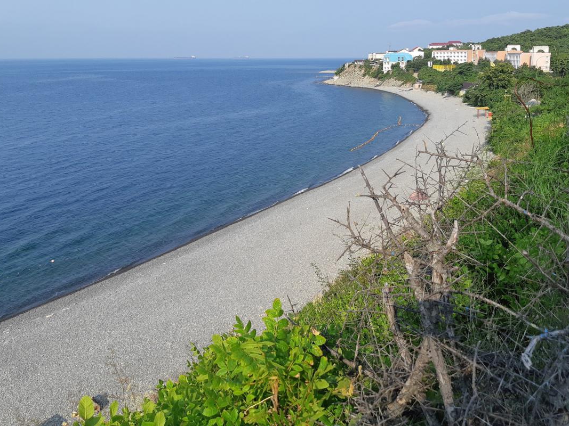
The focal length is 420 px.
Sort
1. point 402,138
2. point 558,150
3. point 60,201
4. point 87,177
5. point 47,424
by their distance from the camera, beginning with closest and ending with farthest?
point 558,150 → point 47,424 → point 60,201 → point 87,177 → point 402,138

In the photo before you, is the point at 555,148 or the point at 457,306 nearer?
the point at 457,306

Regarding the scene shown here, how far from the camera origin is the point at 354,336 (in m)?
4.23

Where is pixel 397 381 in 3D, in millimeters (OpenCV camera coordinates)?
(682, 1017, 2523)

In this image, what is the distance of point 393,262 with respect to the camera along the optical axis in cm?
304

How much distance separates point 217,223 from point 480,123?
30.3 meters

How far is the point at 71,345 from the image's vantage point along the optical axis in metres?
14.3

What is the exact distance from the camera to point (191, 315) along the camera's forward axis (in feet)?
49.0

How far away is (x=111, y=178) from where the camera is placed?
33.0 meters

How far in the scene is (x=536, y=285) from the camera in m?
3.81

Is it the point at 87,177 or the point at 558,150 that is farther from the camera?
the point at 87,177

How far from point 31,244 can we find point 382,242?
23933mm

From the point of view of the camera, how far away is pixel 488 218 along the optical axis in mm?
5352

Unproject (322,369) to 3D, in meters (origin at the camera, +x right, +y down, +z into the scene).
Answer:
(0.25, 1.03, 2.77)

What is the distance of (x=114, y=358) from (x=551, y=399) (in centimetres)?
1341

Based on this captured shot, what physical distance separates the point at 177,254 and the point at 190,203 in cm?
773

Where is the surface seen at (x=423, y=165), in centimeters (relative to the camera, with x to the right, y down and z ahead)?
(892, -305, 2663)

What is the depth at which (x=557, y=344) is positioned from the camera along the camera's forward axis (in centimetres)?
207

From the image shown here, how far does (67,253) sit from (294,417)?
21960mm

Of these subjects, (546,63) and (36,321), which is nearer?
(36,321)

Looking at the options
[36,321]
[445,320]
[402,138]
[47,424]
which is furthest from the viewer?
[402,138]

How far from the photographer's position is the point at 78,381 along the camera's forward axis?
12456 millimetres

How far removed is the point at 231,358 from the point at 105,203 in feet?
89.8
